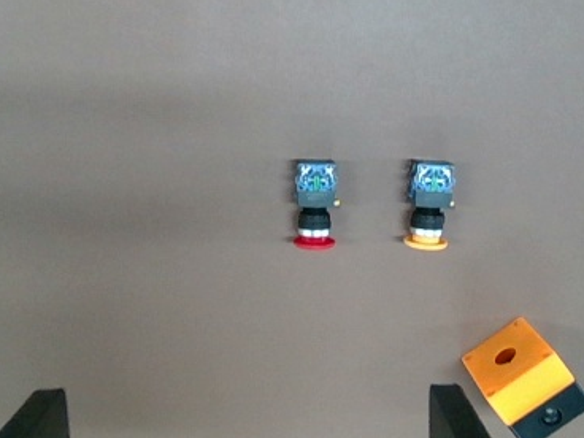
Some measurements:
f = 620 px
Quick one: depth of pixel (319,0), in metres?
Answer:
0.511 meters
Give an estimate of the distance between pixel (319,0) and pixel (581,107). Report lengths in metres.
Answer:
0.253 meters
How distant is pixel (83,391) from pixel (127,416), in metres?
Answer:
0.050 meters
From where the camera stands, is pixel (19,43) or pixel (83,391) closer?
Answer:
pixel (19,43)
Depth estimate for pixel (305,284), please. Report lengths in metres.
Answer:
0.581 meters
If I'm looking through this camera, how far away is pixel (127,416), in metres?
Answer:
0.612 meters
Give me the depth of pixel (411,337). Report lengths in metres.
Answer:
0.599 meters
